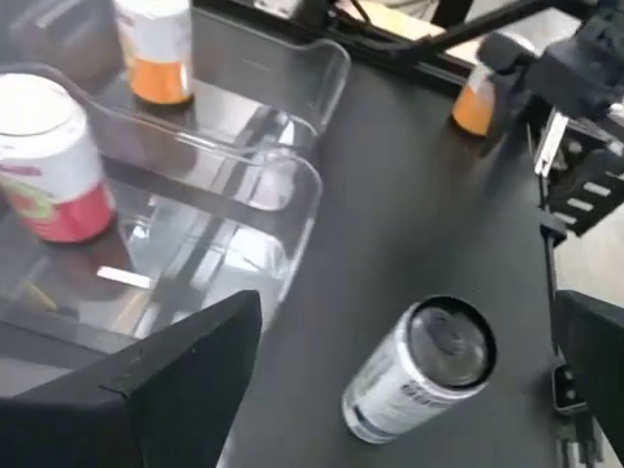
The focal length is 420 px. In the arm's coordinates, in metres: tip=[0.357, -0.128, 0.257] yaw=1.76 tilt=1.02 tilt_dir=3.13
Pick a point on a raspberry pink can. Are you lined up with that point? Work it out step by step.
Raspberry pink can: at (25, 118)
Where the gripper would land if it went straight down: (276, 464)
Gap right in the picture ≈ -0.198 m
Gap up in the picture ≈ 0.166 m
Picture right, in the arm's axes = (cos(yaw), sin(yaw)) = (cos(1.76), sin(1.76)) = (-0.188, 0.982)
Picture up, in the arm's axes = (-sin(yaw), cos(yaw)) = (-0.982, -0.188)
Move = gap right · picture right + gap up · picture up = -0.198 · (-0.188, 0.982) + 0.166 · (-0.982, -0.188) = (-0.126, -0.226) m
New position = tip + move = (0.357, -0.128) + (-0.126, -0.226) = (0.231, -0.354) m
Distance to move = √((-0.126)² + (-0.226)²) = 0.259 m
Lined up (within 0.02 m)? 0.259 ≥ 0.02, so no
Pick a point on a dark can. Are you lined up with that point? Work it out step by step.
Dark can: at (427, 369)
Where the gripper would land if it went straight down: (276, 464)
Gap right in the picture ≈ 0.054 m
Gap up in the picture ≈ 0.026 m
Picture right, in the arm's axes = (cos(yaw), sin(yaw)) = (cos(1.76), sin(1.76)) = (-0.188, 0.982)
Picture up, in the arm's axes = (-sin(yaw), cos(yaw)) = (-0.982, -0.188)
Move = gap right · picture right + gap up · picture up = 0.054 · (-0.188, 0.982) + 0.026 · (-0.982, -0.188) = (-0.036, 0.048) m
New position = tip + move = (0.357, -0.128) + (-0.036, 0.048) = (0.321, -0.080) m
Distance to move = √((-0.036)² + 0.048²) = 0.060 m
Lined up (within 0.02 m)? 0.060 ≥ 0.02, so no
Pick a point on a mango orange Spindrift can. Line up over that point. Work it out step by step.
Mango orange Spindrift can: at (169, 56)
Where the gripper would land if it went straight down: (276, 464)
Gap right in the picture ≈ -0.164 m
Gap up in the picture ≈ 0.343 m
Picture right, in the arm's axes = (cos(yaw), sin(yaw)) = (cos(1.76), sin(1.76)) = (-0.188, 0.982)
Picture up, in the arm's axes = (-sin(yaw), cos(yaw)) = (-0.982, -0.188)
Move = gap right · picture right + gap up · picture up = -0.164 · (-0.188, 0.982) + 0.343 · (-0.982, -0.188) = (-0.306, -0.226) m
New position = tip + move = (0.357, -0.128) + (-0.306, -0.226) = (0.051, -0.354) m
Distance to move = √((-0.306)² + (-0.226)²) = 0.380 m
Lined up before moving (within 0.02 m)? 0.380 ≥ 0.02, so no
